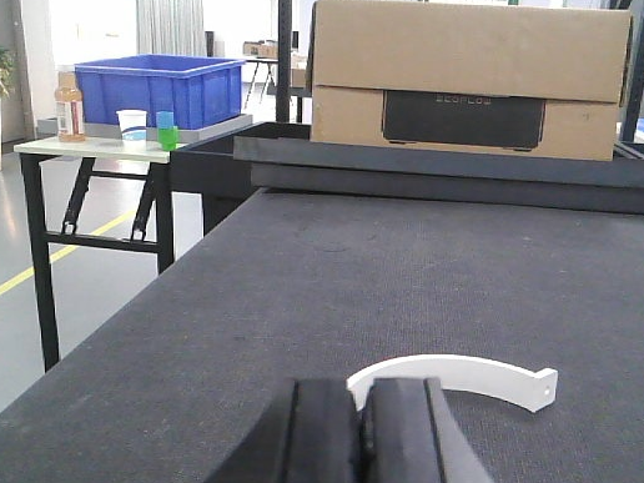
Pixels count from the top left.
Q1. After the wrist spins the camera 360 degrees about its viewing axis, where does the box at column 501, row 80 appear, left or right?
A1. Right

Q2. Turn this picture through a full turn: is the similar white curved strip then on the right or left of it?
A2. Right

Q3. With col = int(2 * x / width), which index would the similar white curved strip get, column 1 or column 0?
A3. Column 1

